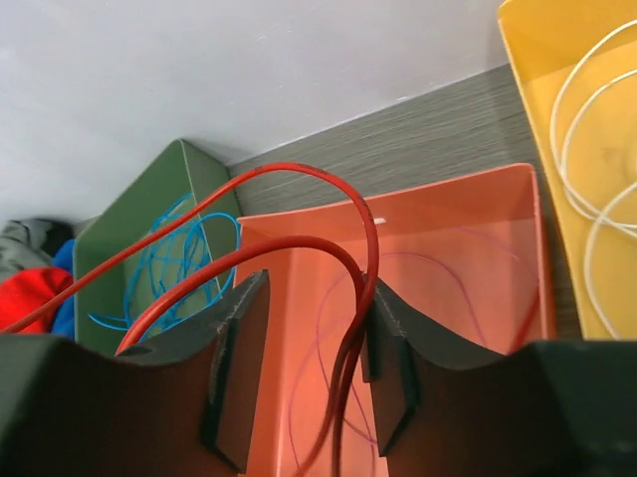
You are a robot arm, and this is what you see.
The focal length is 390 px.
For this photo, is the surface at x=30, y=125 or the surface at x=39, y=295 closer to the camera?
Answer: The nearer to the camera, of the surface at x=30, y=125 and the surface at x=39, y=295, is the surface at x=30, y=125.
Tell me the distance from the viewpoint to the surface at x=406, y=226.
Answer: The surface at x=406, y=226 sits 25 cm from the camera.
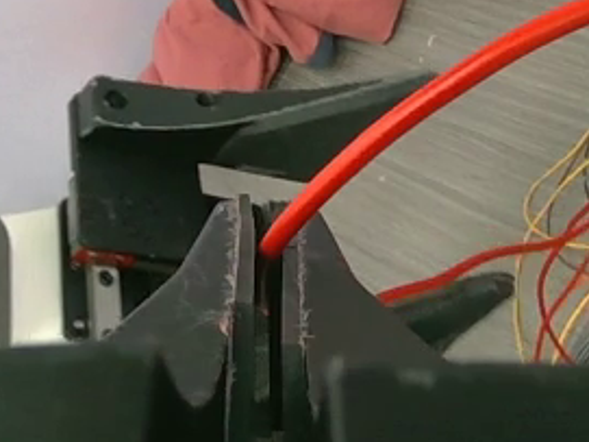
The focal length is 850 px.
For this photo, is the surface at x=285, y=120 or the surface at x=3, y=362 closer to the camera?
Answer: The nearer to the camera, of the surface at x=285, y=120 and the surface at x=3, y=362, is the surface at x=3, y=362.
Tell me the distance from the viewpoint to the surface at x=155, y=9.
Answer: The surface at x=155, y=9 sits 86 cm from the camera.
